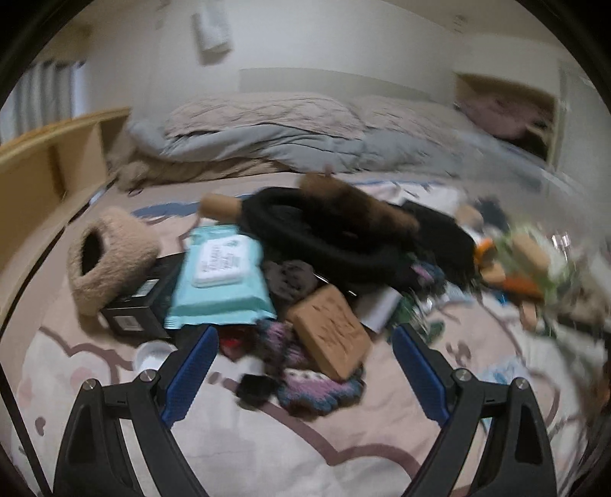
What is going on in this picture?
A gripper with two blue-padded fingers is facing a jumbled pile of household items on a bed, with rumpled quilts and a pale wall behind.
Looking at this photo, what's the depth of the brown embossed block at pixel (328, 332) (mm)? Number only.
189
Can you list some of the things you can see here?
I can see a teal pack of wipes, a black box, a fuzzy beige item with a dark opening, a brown block, a pile of other odds and ends, and rumpled bedding.
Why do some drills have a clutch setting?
It lets the drill stop turning the screw at a set torque, so the screw isn't overdriven or stripped.
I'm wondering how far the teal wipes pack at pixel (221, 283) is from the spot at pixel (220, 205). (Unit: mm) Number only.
151
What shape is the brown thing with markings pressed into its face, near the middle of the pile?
It is a rectangular block.
